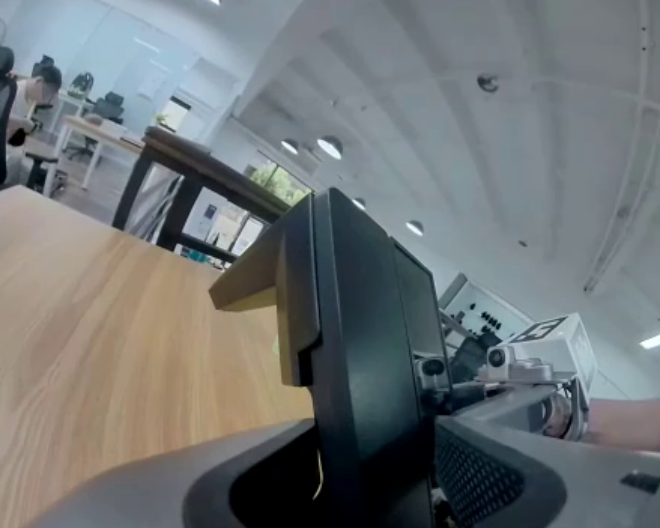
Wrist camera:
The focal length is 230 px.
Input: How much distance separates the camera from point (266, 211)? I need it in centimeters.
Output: 72
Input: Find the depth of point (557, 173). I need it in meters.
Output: 2.24
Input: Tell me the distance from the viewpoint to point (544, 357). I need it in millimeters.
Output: 129
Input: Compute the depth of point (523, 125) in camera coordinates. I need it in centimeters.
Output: 219
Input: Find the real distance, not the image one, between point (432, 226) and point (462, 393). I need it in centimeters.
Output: 603
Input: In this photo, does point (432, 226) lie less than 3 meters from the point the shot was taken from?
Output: no
